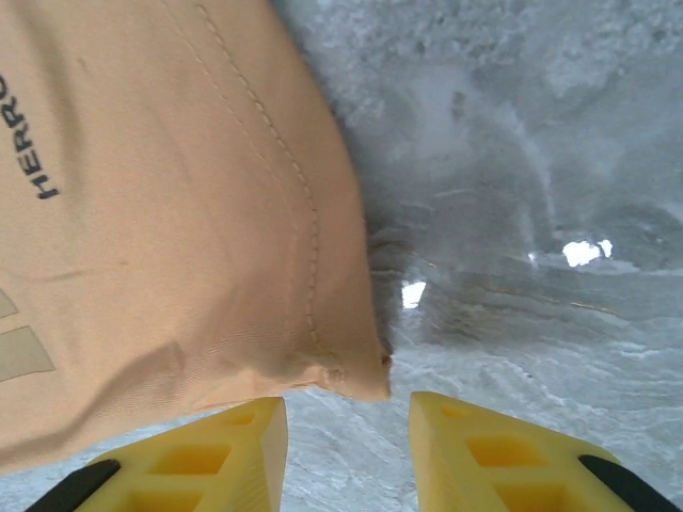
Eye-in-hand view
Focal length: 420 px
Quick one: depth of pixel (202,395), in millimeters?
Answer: 124 mm
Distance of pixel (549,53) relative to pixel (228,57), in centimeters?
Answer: 6.1 cm
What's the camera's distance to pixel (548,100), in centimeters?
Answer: 7.6 cm
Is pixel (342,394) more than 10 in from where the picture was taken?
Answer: no
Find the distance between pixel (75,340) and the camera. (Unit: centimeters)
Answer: 12.9 cm
